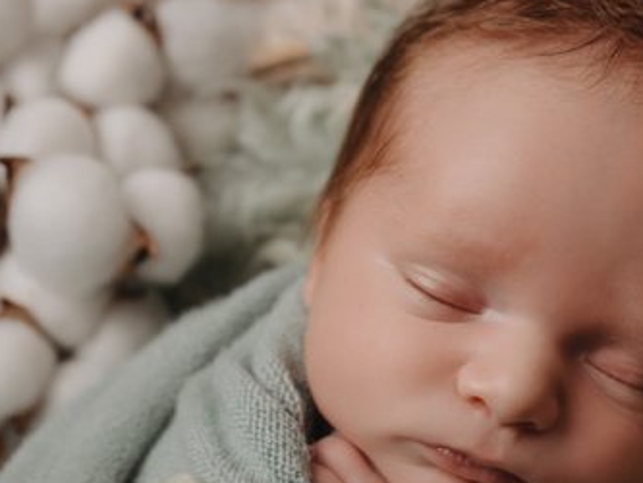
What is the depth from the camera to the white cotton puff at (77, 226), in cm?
38.4
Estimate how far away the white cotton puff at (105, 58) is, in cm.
40.5
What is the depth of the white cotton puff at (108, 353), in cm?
41.0
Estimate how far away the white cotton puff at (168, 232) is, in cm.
40.4
